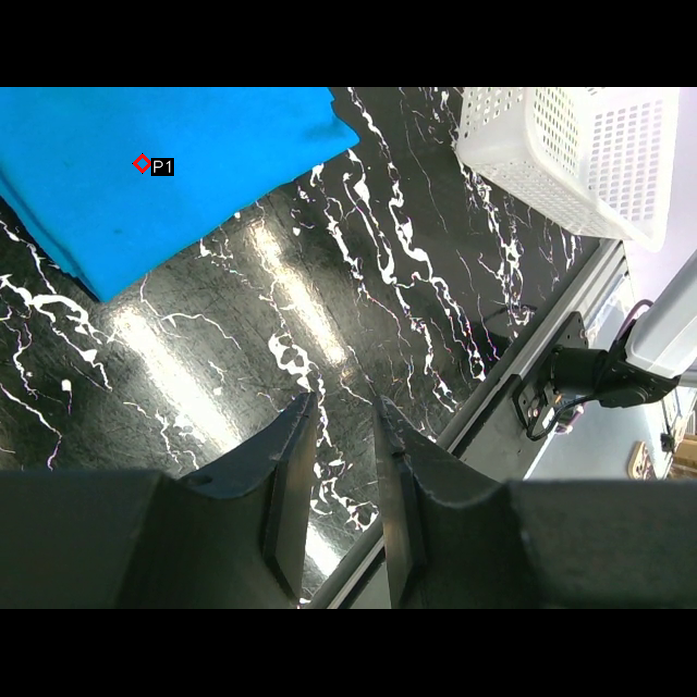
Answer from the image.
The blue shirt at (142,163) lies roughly 18.5 centimeters from the fingertips.
